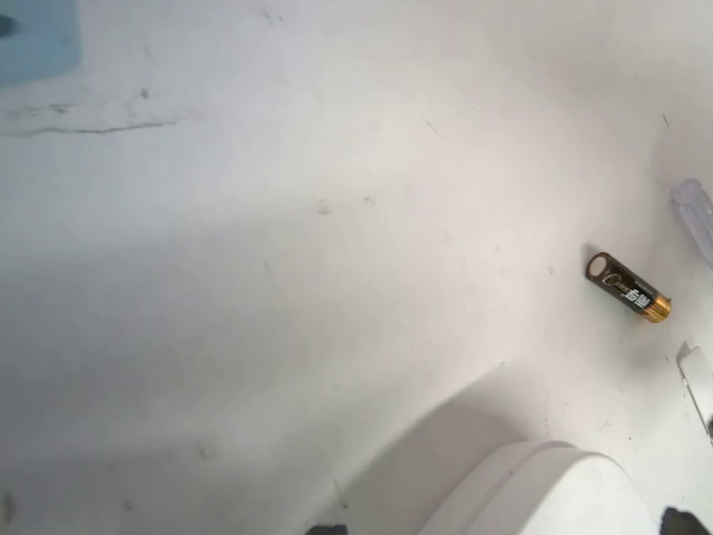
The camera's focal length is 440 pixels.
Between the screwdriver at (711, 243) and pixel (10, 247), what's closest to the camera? pixel (10, 247)
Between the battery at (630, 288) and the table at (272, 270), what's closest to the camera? table
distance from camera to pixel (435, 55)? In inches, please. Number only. 7.0
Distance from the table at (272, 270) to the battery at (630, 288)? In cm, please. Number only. 16.3
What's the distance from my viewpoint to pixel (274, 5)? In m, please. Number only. 0.153
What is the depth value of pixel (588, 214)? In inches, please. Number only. 7.9
